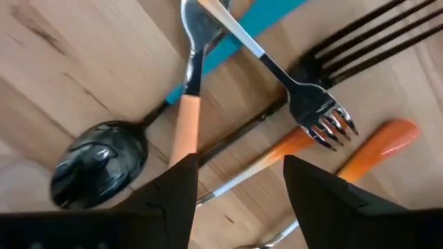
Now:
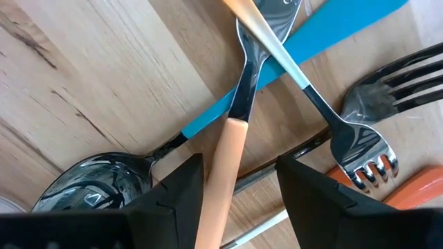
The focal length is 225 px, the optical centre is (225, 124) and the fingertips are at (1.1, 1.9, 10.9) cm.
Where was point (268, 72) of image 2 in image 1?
[228, 46]
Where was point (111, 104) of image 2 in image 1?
[109, 82]
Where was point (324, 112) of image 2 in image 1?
[280, 77]
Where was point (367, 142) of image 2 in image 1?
[319, 101]
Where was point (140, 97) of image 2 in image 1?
[131, 74]
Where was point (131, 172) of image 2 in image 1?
[128, 135]
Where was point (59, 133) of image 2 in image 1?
[71, 107]
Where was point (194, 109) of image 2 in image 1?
[175, 79]
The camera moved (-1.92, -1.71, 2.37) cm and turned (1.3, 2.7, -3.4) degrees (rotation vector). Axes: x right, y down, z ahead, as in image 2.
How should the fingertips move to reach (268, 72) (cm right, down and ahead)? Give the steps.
In image 1: (228, 46)
Lens distortion: small
Corrected for the turn = (228, 46) rotated by (-1.3, -2.7, 3.4) degrees = (222, 52)
Parallax in x = 222 - 268 = -46 px
Pixels from centre = 222 - 225 = -3 px
Depth = (focal length * move right - pixels from centre * move ahead) / parallax = (225 * (-1.92) - (-3) * 2.37) / (-46) = (-432 - (-7.11)) / (-46) = -424.89 / (-46) = 9.2 cm
Right of the camera = (x - centre x) * depth / focal length = (268 - 225) * 9.2 / 225 = 1.8 cm
Down from the camera = (y - centre y) * depth / focal length = (72 - 124) * 9.2 / 225 = -2.1 cm
Offset = (right, down, depth) - fingertips = (1.8, -2.1, 9.2) - (1.1, 1.9, 10.9) = (0.7, -4.0, -1.7) cm
Between the fingers? no
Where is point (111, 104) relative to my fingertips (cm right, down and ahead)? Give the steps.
In image 1: (109, 82)
Lens distortion: small
Corrected for the turn = (109, 82) rotated by (-1.3, -2.7, 3.4) degrees = (98, 79)
Parallax in y = 79 - 104 = -25 px
Pixels from centre = 79 - 124 = -45 px
Depth = (focal length * move down - pixels from centre * move ahead) / parallax = (225 * (-1.71) - (-45) * 2.37) / (-25) = (-384.75 - (-106.65)) / (-25) = -278.1 / (-25) = 11.1 cm
Right of the camera = (x - centre x) * depth / focal length = (111 - 225) * 11.1 / 225 = -5.6 cm
Down from the camera = (y - centre y) * depth / focal length = (104 - 124) * 11.1 / 225 = -1.0 cm
Offset = (right, down, depth) - fingertips = (-5.6, -1.0, 11.1) - (1.1, 1.9, 10.9) = (-6.7, -2.9, 0.2) cm
Between the fingers? no
